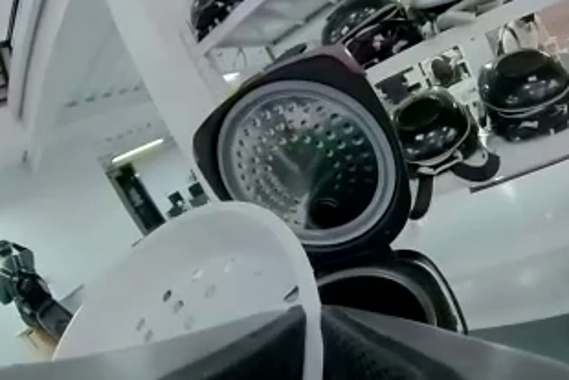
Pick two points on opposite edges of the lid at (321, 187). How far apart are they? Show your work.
Real span ≈ 27.0 cm
Edges: (253, 77), (363, 253)
Span in pixels = √((363 - 253)² + (253 - 77)²) = 208 px
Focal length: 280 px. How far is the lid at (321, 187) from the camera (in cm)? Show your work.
Distance from the camera = focal length × real span / span in pixels = 280 × 27.0 / 208 = 36.3 cm
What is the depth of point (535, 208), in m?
1.033
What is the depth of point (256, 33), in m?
1.194
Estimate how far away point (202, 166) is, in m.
0.375
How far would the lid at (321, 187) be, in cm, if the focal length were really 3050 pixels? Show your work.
Distance from the camera = focal length × real span / span in pixels = 3050 × 27.0 / 208 = 395.9 cm
